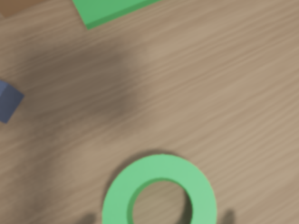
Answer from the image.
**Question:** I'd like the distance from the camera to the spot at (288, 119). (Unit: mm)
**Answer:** 176 millimeters

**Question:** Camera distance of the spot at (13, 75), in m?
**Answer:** 0.204 meters

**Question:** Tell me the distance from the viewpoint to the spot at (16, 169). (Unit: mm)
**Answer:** 185 millimeters

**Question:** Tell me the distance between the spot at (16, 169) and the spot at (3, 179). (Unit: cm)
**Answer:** 0.8 centimeters

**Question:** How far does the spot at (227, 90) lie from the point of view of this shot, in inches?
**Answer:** 7.3 inches

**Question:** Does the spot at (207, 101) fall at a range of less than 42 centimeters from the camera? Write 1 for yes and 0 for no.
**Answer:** 1

